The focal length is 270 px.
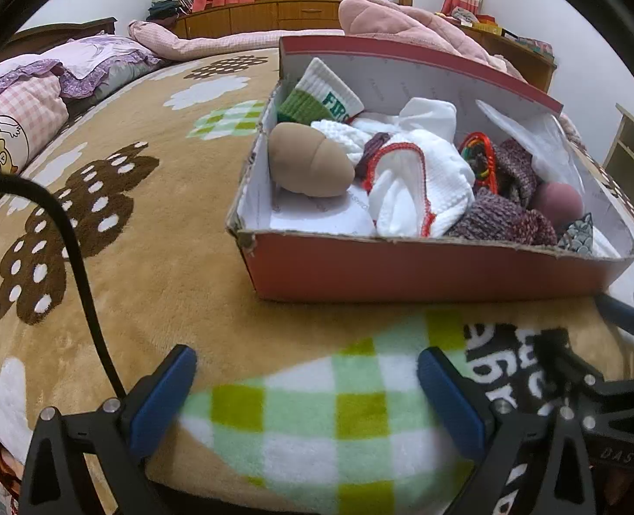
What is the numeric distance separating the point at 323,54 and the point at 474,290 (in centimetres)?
18.6

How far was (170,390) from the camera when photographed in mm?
74

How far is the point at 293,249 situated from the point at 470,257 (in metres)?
0.063

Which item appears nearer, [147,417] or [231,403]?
[147,417]

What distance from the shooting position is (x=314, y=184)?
0.142m

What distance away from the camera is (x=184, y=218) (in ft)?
0.499

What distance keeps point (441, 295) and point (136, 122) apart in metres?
0.466

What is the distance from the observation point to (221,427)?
0.264ft

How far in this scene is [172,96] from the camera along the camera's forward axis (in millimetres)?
387

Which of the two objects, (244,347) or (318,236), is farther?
(244,347)

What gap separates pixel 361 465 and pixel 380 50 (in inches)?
9.66

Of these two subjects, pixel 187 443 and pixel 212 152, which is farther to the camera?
pixel 212 152

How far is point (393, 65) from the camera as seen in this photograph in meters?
0.161

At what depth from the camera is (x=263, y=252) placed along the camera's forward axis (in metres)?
0.090

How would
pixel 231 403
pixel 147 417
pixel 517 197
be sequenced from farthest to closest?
pixel 517 197
pixel 231 403
pixel 147 417

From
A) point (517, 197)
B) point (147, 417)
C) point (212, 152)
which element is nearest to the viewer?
point (147, 417)

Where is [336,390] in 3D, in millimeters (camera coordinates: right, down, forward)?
(8, 51, 92)

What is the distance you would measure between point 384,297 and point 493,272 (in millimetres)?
49

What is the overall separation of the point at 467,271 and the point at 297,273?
6.7 centimetres

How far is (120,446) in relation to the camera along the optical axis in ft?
0.131

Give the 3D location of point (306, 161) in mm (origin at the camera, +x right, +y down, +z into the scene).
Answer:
(-5, -51, 135)

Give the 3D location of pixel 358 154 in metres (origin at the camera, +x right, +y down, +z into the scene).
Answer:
(0.027, -0.067, 0.162)

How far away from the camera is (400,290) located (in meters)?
0.107
